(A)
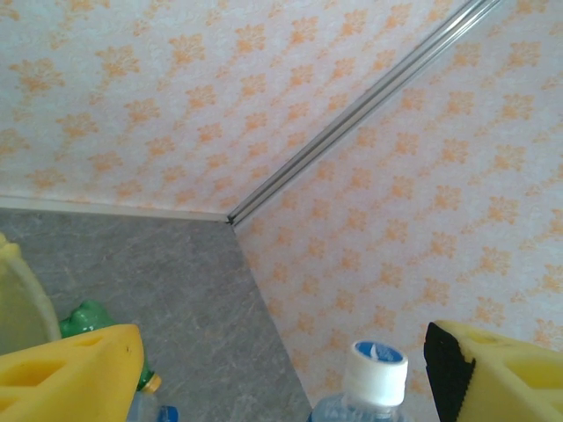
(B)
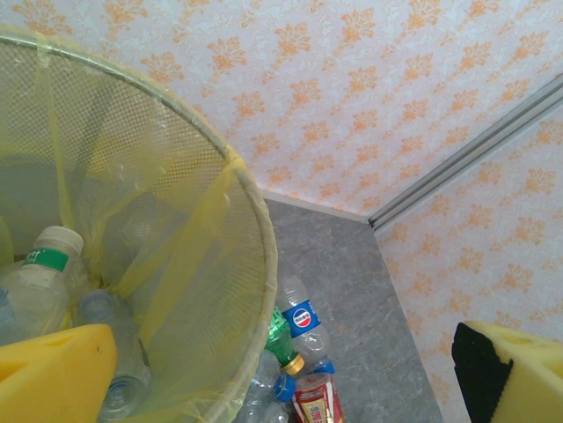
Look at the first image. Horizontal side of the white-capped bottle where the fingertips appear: left
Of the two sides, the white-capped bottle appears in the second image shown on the left.
